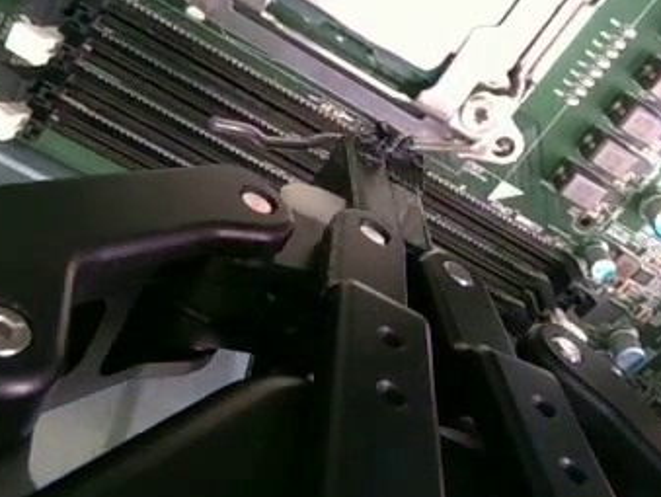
**Question:** 30 cm: is point (297, 112) farther than that from the camera? Answer yes or no.
**Answer:** no

**Question:** Give the depth of point (147, 197) relative to the camera. Tell me briefly.
**Answer:** 10.0 cm or so.

**Question:** How far is point (449, 131) from me, looking through this camera? Tell me briefly.
**Answer:** 18.7 cm, roughly.

**Question:** Looking at this photo, is point (63, 174) farther from the camera than point (453, 316)? Answer yes or no.
**Answer:** yes

**Question:** Compute the depth of point (492, 425) in camera coordinates. Tell me briefly.
**Answer:** 9.4 cm, roughly.

**Question:** Point (252, 191) — depth? Answer in a sentence.
**Answer:** It's about 11.4 cm away.

